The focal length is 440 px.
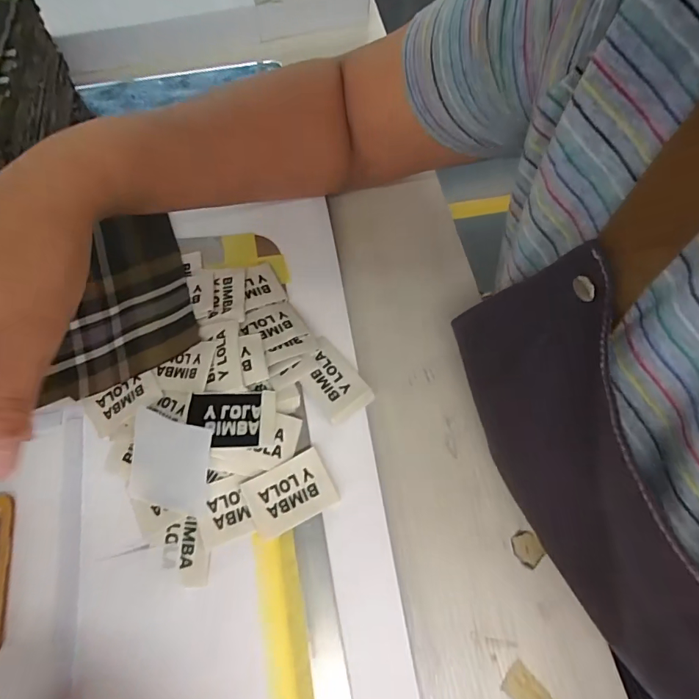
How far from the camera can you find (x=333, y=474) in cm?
27.0

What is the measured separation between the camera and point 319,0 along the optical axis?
40.4 centimetres

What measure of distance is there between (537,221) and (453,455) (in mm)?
158

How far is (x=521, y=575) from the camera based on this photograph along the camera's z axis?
0.914 feet

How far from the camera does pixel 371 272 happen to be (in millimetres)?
344

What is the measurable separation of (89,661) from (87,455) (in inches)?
4.20

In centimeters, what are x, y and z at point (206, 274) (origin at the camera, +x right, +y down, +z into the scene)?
(-10.3, -5.4, 30.2)

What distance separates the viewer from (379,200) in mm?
363

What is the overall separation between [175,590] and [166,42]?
469mm

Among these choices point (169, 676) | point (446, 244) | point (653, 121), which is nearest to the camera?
point (653, 121)

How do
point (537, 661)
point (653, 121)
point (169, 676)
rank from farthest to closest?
point (537, 661), point (169, 676), point (653, 121)

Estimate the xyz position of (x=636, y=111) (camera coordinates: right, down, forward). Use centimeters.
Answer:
(11.5, -9.7, 18.0)

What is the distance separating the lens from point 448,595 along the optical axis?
0.272 meters

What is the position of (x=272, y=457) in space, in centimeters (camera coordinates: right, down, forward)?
(-4.7, 6.3, 26.2)

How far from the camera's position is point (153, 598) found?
24.1 centimetres

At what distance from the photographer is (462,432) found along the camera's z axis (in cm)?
30.5

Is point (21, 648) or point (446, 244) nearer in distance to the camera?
point (21, 648)

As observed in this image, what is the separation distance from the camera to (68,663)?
0.758 ft

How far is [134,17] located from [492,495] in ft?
2.221

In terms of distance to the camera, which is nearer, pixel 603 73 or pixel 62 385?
pixel 603 73

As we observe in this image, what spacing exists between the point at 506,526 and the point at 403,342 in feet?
0.435

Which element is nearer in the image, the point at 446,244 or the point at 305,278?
the point at 305,278

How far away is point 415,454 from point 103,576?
198mm
